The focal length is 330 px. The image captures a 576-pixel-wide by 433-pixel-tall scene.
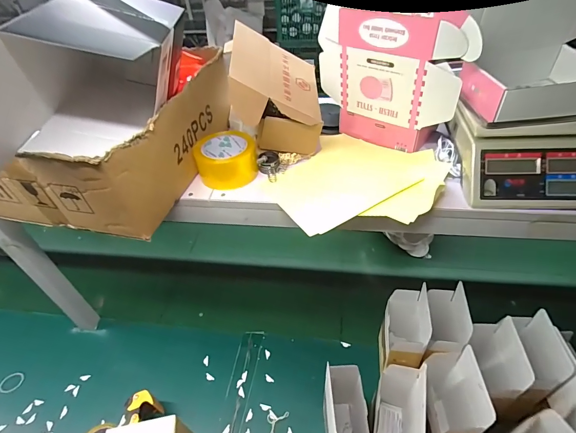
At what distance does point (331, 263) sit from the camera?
1011 millimetres

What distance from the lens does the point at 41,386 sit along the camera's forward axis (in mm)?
783

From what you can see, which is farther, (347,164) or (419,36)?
(347,164)

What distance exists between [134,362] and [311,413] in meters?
0.444

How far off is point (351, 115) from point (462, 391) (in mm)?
553

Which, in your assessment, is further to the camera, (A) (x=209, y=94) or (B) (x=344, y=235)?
(B) (x=344, y=235)

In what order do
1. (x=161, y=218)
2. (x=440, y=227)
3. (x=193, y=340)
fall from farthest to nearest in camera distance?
1. (x=193, y=340)
2. (x=440, y=227)
3. (x=161, y=218)

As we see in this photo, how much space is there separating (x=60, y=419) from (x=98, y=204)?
0.589m

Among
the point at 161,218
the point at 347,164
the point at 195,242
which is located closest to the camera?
the point at 161,218

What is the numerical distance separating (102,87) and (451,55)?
574mm

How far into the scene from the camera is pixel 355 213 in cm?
50.2

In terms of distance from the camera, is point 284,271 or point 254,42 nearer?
point 254,42

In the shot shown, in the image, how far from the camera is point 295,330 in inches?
33.61

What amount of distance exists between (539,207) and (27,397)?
1.112 metres

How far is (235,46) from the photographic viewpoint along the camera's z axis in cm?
54.8

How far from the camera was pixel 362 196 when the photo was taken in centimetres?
53.1

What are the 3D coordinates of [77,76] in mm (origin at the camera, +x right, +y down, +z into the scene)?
(-338, -226, 528)

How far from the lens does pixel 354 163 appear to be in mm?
681

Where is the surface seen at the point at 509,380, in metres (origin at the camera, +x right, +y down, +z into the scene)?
(0.390, 0.289, 0.577)

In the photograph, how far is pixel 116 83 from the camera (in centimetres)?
61.4

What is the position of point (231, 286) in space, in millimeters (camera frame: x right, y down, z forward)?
(-165, 204, 963)

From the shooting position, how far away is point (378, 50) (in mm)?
514

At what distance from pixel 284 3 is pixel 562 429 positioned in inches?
97.46
